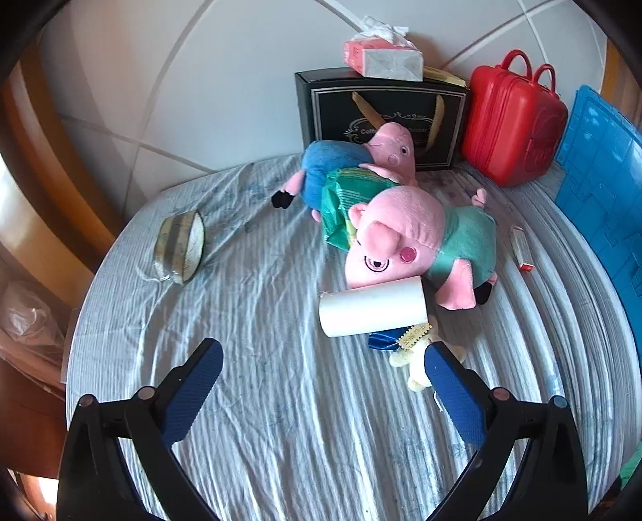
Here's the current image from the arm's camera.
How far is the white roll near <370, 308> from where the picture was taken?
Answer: 219 mm
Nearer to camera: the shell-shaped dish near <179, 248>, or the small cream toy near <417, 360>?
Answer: the small cream toy
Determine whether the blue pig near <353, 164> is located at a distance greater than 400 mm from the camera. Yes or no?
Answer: no
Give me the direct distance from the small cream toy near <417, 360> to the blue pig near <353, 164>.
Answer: 245 mm
